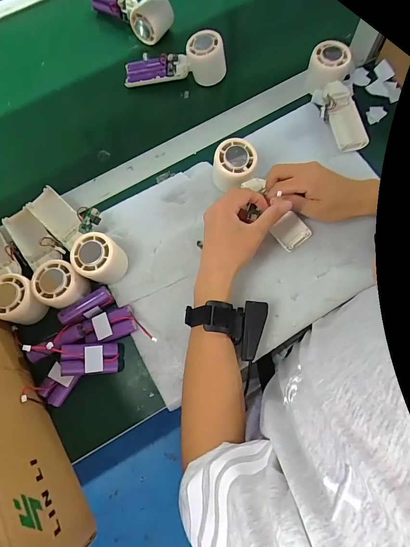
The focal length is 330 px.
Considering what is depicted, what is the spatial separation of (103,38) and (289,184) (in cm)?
51.8

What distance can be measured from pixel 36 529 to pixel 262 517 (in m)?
0.19

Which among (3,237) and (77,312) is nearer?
(77,312)

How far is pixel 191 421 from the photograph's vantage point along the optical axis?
338 millimetres

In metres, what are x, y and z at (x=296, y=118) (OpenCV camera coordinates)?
(0.140, -0.237, 0.498)

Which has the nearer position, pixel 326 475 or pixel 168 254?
pixel 326 475

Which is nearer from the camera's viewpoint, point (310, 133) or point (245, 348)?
point (245, 348)

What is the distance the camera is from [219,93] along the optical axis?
0.56 metres

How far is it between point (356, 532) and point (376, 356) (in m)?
0.10

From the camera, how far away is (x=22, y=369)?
1.292ft

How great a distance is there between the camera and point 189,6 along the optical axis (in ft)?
2.28

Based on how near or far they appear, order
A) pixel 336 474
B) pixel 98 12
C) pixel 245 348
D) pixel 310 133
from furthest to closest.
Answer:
pixel 98 12 → pixel 310 133 → pixel 245 348 → pixel 336 474

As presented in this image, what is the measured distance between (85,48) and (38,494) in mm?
748

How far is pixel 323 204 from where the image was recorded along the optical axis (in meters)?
0.39

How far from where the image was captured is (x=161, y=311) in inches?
16.74

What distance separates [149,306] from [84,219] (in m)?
0.14

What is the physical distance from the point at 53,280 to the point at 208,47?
40.3 cm

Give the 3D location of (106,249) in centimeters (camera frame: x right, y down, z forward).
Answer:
(-12.0, -2.9, 39.8)

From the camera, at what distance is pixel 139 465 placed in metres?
1.03

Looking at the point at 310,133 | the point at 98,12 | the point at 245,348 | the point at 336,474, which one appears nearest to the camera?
the point at 336,474

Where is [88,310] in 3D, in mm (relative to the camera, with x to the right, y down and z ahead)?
(-147, 47, 413)

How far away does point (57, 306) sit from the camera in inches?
15.96

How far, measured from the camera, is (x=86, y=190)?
485 millimetres
